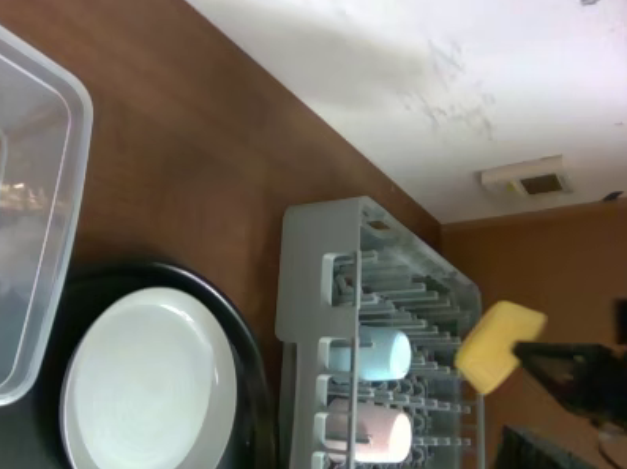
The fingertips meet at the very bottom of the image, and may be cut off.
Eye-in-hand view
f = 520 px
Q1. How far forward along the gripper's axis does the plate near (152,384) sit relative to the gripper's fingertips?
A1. 0.289 m

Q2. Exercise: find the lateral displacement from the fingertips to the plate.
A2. 0.082 m left

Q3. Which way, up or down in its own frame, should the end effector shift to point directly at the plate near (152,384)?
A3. down

